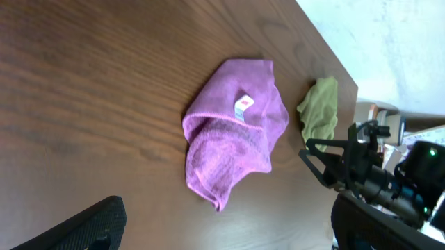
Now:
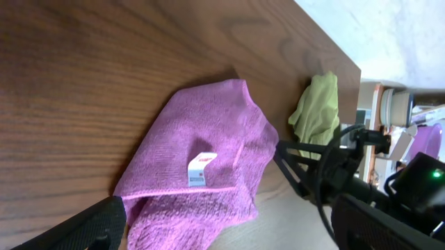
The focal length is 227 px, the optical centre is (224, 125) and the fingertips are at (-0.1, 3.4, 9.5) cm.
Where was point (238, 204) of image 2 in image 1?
[262, 146]
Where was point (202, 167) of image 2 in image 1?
[243, 109]
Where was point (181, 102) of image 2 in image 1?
[231, 66]
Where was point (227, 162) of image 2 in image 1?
[257, 112]
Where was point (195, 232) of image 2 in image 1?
[229, 162]
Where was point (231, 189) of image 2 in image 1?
[260, 130]
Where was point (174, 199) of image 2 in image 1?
[224, 124]
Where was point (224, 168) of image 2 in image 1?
[255, 115]
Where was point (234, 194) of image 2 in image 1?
[260, 136]
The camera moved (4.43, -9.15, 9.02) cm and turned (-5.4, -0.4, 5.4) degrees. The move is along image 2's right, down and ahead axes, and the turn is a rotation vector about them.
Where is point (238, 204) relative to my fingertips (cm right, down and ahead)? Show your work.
Same point in image 1: (262, 146)
Lens distortion: small
Corrected for the turn = (262, 146) rotated by (5.4, 0.4, -5.4) degrees = (264, 121)
Shift in y = 121 - 204 = -83 px
Pixels from centre = 121 - 125 = -4 px
Depth = (focal length · move down - pixels from centre · move ahead) / shift = (227 · (-9.15) - (-4) · 9.02) / (-83) = (-2077.05 - (-36.08)) / (-83) = -2040.97 / (-83) = 24.6 cm
Right of the camera = (x - centre x) · depth / focal length = (238 - 224) · 24.6 / 227 = 1.5 cm
Down from the camera = (y - centre y) · depth / focal length = (204 - 125) · 24.6 / 227 = 8.6 cm
From the fingertips = (right, down, depth) - fingertips = (1.5, 8.6, 24.6) - (-0.1, 3.4, 9.5) = (1.6, 5.2, 15.1) cm
Between the fingers? no
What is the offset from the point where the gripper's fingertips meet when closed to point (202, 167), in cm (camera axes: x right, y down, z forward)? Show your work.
Same point in image 1: (243, 109)
Lens distortion: small
Corrected for the turn = (243, 109) rotated by (5.4, 0.4, -5.4) degrees = (242, 85)
Shift in y = 85 - 167 = -82 px
Pixels from centre = 85 - 125 = -40 px
Depth = (focal length · move down - pixels from centre · move ahead) / shift = (227 · (-9.15) - (-40) · 9.02) / (-82) = (-2077.05 - (-360.8)) / (-82) = -1716.25 / (-82) = 20.9 cm
Right of the camera = (x - centre x) · depth / focal length = (202 - 224) · 20.9 / 227 = -2.0 cm
Down from the camera = (y - centre y) · depth / focal length = (167 - 125) · 20.9 / 227 = 3.9 cm
From the fingertips = (right, down, depth) - fingertips = (-2.0, 3.9, 20.9) - (-0.1, 3.4, 9.5) = (-1.9, 0.5, 11.4) cm
Between the fingers? no
